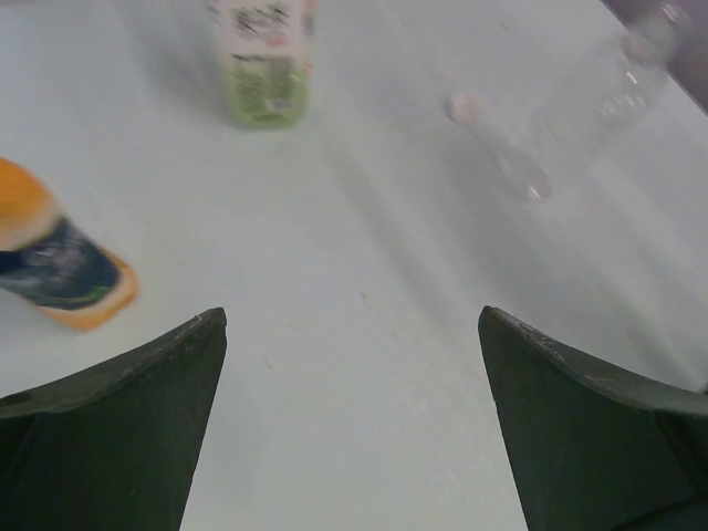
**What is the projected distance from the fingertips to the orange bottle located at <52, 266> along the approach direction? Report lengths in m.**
0.082 m along the approach axis.

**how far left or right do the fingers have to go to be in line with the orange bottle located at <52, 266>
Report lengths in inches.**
I'd say 7.0 in left.

